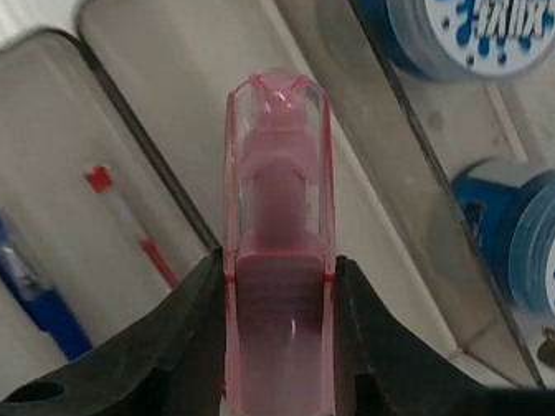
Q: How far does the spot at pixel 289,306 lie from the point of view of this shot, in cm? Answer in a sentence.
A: The distance from the camera to the spot at pixel 289,306 is 14.5cm.
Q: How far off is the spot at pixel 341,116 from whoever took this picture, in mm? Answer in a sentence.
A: Looking through the camera, the spot at pixel 341,116 is about 271mm away.
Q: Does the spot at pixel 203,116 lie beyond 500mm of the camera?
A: no
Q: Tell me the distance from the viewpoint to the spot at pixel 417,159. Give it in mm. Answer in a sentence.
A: The range from the camera to the spot at pixel 417,159 is 287mm.
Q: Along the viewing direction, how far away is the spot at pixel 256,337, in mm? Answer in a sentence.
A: The distance between the lens and the spot at pixel 256,337 is 146mm.
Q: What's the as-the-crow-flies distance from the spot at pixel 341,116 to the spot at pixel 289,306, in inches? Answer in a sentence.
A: A string stretched from the spot at pixel 341,116 to the spot at pixel 289,306 would measure 5.6in.
